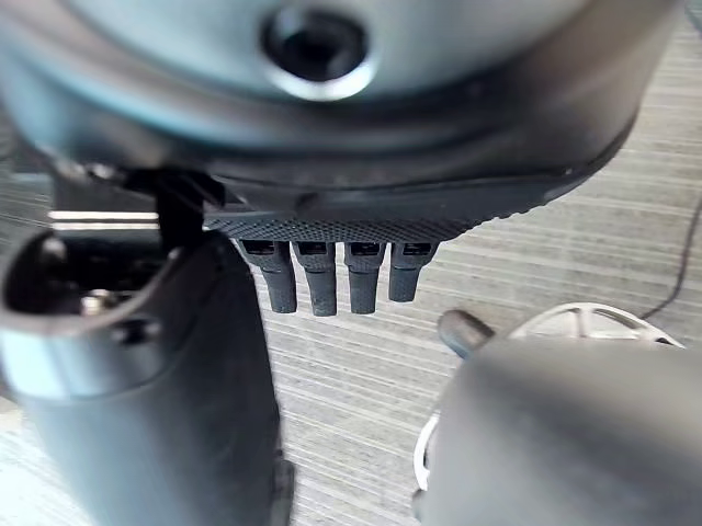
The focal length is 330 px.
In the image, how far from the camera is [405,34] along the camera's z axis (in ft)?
0.148

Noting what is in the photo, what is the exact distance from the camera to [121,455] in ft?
0.162

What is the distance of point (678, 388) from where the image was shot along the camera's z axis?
105 millimetres

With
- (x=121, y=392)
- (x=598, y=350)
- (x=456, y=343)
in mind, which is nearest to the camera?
(x=121, y=392)

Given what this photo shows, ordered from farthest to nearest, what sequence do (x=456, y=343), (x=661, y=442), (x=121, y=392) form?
(x=456, y=343) > (x=661, y=442) > (x=121, y=392)

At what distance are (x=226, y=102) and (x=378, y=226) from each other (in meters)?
0.048

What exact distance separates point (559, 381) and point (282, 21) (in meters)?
0.121

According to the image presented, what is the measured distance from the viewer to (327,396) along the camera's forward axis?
0.549 m

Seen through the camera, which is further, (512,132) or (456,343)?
(456,343)

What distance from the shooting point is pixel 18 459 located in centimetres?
77.0

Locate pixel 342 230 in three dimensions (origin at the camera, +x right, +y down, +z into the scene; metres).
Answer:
(-0.002, -0.012, 0.088)

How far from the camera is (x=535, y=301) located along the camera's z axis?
48.4 centimetres

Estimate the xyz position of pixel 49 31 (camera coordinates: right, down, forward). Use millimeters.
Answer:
(-36, -29, 38)

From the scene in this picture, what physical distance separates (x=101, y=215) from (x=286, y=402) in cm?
56.8

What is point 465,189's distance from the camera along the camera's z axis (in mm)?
68

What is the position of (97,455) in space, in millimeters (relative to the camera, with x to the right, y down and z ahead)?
(-37, 26, 48)

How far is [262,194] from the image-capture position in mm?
65

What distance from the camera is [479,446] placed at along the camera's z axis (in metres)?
0.101

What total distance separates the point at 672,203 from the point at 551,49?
586 millimetres

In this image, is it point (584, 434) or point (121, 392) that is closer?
point (121, 392)

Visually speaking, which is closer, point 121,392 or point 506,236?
point 121,392

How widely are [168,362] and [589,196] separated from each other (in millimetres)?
584

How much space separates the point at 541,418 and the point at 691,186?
0.570 m
